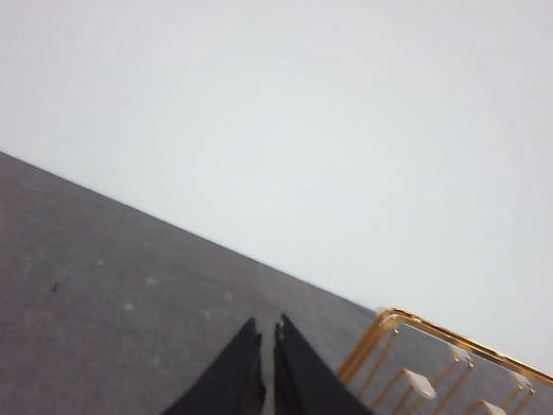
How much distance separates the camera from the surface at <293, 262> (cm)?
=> 81.5 centimeters
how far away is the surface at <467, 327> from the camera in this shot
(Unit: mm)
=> 890 millimeters
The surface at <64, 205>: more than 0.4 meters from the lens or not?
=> yes
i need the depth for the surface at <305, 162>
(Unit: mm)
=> 752 millimeters
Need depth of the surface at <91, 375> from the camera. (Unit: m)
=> 0.409 meters
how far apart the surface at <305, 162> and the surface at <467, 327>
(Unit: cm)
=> 44.3 centimeters
